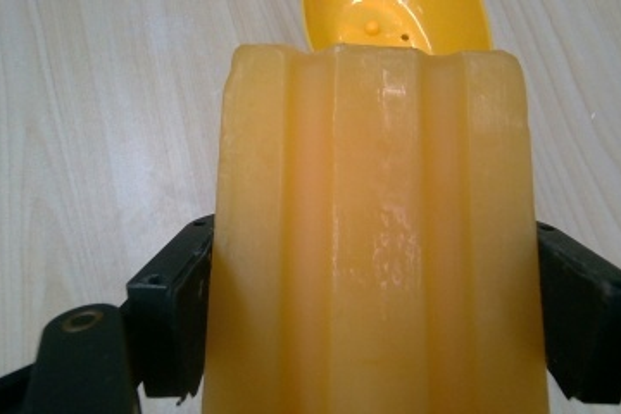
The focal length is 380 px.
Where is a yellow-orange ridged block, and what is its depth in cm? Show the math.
Pixel: (373, 318)
Edge pixels: (216, 229), (533, 229)
Span in pixels = 533 − 216 = 317 px
True span ≈ 6.5 cm
Distance from the camera = focal length × true span / span in pixels = 380 × 6.5 / 317 = 7.8 cm
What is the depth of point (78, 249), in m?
0.19
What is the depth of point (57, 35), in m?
0.21
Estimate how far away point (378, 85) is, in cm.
7.9
